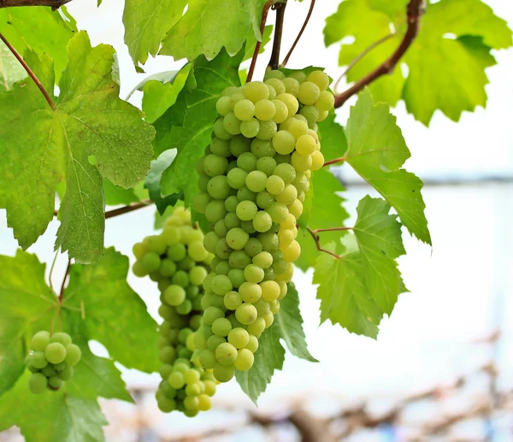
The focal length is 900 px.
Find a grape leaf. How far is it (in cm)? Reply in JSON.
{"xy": [193, 120], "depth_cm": 71.5}
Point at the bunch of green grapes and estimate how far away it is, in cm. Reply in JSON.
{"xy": [255, 207], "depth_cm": 61.9}
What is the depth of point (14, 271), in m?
0.888
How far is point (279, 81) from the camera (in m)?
0.649
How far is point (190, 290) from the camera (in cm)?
84.1
